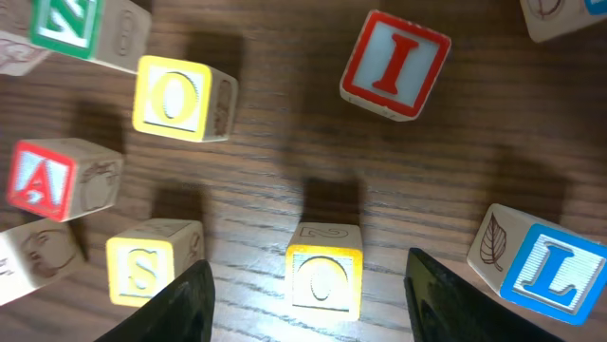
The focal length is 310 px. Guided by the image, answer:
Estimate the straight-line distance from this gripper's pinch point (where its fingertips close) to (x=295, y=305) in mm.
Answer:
31

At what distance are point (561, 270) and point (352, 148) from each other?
0.087m

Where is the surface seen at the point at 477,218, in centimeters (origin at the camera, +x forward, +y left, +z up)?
(13.6, -7.9, -2.2)

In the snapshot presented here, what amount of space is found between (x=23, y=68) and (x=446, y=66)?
204 mm

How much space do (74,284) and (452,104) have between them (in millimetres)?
216

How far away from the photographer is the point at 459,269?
140 mm

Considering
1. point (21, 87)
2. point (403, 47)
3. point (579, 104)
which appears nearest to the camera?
point (403, 47)

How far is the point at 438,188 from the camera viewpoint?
13.7cm

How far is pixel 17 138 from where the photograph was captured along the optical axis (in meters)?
0.164

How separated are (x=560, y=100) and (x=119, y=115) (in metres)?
0.201

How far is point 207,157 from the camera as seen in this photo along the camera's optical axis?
150mm

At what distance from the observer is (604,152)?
0.126 meters

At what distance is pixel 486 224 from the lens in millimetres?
132

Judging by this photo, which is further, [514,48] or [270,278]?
[270,278]

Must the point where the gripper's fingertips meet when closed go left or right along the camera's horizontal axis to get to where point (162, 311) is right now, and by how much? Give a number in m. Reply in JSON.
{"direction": "left", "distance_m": 0.030}

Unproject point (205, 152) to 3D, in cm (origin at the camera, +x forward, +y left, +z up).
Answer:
(15.0, 4.6, 0.8)

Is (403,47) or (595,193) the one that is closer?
(403,47)

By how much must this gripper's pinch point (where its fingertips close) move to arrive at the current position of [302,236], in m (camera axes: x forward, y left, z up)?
(0.032, -0.001, 0.007)

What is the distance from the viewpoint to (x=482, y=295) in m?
0.065

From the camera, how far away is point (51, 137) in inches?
6.34

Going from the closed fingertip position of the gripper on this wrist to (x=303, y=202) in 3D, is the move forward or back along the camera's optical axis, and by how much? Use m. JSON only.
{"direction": "forward", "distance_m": 0.051}

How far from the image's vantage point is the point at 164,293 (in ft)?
0.242

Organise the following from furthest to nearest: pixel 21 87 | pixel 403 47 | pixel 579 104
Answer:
pixel 21 87 → pixel 579 104 → pixel 403 47

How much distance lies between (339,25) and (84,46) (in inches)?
4.10

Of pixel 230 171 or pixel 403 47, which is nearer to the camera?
pixel 403 47

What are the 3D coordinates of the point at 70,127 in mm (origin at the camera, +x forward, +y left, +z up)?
(159, 120, 22)

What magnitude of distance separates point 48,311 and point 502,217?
239mm
